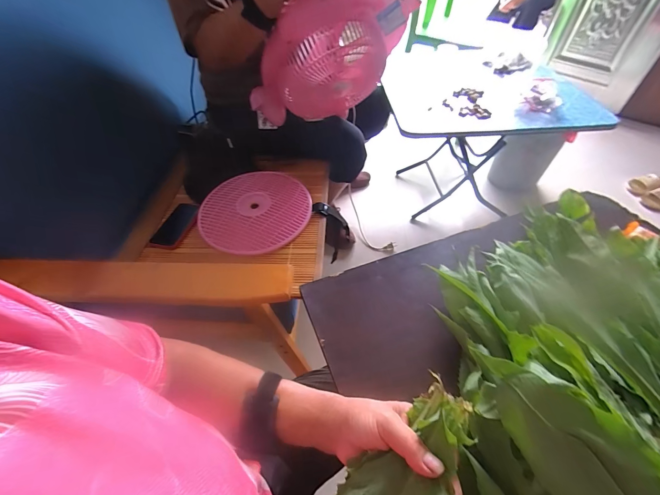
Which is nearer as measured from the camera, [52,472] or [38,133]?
[52,472]

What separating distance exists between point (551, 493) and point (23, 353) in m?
0.401

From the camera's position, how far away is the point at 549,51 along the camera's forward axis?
1.984m

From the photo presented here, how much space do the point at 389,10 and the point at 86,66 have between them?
1000mm

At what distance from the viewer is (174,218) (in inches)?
30.05

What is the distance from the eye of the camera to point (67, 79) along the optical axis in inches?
41.27

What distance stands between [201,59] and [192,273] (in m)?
0.680

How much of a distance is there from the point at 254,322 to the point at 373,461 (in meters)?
0.406

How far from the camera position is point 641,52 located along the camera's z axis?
1.744 meters

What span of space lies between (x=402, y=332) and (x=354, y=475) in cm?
17.8

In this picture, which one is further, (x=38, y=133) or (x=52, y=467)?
(x=38, y=133)

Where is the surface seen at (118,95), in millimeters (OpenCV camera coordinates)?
(-744, -535, 1087)

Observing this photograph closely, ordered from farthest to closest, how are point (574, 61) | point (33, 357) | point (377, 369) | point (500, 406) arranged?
point (574, 61), point (377, 369), point (500, 406), point (33, 357)

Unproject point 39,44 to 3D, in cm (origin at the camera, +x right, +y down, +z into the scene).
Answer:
(-98.0, -68.6, 103.9)

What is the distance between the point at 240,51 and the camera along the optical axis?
73.6cm

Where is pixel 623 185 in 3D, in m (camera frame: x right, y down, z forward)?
(1.367, -0.287, 1.434)

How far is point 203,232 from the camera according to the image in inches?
27.74

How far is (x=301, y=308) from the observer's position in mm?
957

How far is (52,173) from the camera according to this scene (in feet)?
3.677

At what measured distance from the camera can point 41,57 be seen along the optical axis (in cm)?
104.9

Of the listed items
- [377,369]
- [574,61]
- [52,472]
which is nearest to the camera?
[52,472]

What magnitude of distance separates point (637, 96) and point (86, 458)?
2.748 metres
